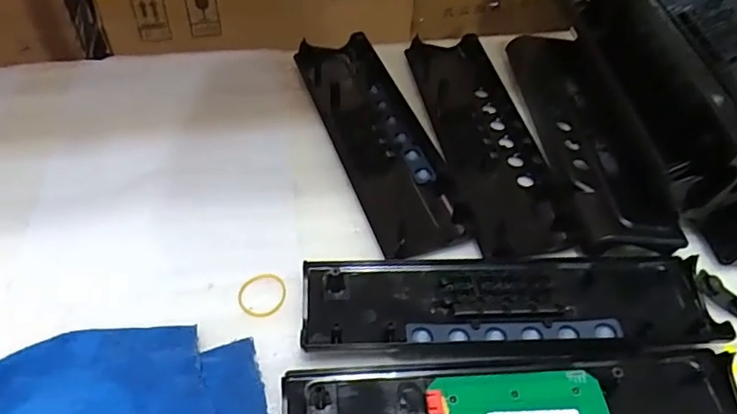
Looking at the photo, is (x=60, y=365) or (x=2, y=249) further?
(x=2, y=249)

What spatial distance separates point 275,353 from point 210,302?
0.180 ft

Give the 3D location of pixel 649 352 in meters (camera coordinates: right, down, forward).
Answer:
(0.164, 0.085, 0.335)

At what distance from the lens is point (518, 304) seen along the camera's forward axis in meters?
0.354

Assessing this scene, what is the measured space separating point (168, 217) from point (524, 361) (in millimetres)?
249

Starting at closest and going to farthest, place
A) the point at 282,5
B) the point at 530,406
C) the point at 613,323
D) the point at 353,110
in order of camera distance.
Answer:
the point at 530,406, the point at 613,323, the point at 353,110, the point at 282,5

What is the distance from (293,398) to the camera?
12.25 inches

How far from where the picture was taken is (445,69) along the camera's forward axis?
20.62 inches

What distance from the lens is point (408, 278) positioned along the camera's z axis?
1.199 ft

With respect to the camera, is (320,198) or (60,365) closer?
(60,365)

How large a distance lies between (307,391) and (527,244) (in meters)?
0.172

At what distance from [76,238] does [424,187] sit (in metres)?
0.239

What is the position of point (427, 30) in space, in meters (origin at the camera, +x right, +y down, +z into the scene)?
(0.116, -0.350, 1.143)

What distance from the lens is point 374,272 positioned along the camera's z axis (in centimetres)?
36.7

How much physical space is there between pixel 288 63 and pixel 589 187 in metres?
0.282

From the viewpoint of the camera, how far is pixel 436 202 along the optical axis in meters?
0.409

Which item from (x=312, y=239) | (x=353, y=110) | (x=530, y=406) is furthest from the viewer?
(x=353, y=110)

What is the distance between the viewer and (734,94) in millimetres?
382

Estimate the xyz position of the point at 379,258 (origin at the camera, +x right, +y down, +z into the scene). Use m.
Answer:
(0.007, 0.034, 0.376)

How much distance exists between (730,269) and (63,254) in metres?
0.439

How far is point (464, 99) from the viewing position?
500 millimetres

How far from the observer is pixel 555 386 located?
0.315 metres
